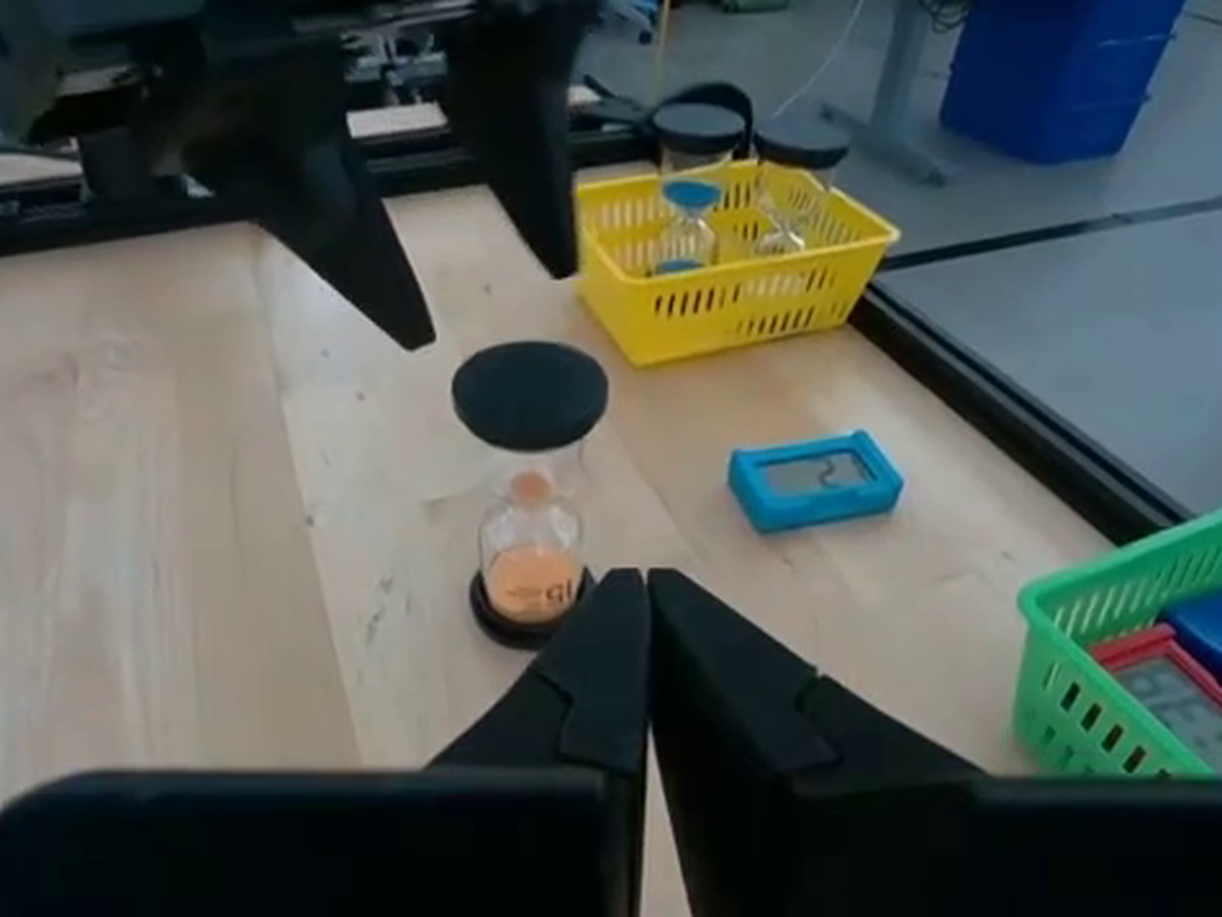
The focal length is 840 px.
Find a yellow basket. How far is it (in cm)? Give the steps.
Location: (753, 299)
Opposite edges: (724, 168), (751, 343)
Size in pixels = √((751 − 724)² + (343 − 168)²) = 177 px
Actual size ≈ 9.1 cm
Depth = focal length × actual size / size in pixels = 840 × 9.1 / 177 = 43.2 cm
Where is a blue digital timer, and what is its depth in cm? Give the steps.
Location: (817, 481)
Opposite edges: (736, 493), (894, 470)
Size in pixels = √((894 − 736)² + (493 − 470)²) = 160 px
Actual size ≈ 6.6 cm
Depth = focal length × actual size / size in pixels = 840 × 6.6 / 160 = 34.6 cm
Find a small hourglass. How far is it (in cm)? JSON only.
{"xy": [532, 386], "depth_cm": 25.0}
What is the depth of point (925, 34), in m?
2.612
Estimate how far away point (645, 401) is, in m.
0.405
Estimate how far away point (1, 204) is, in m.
0.525
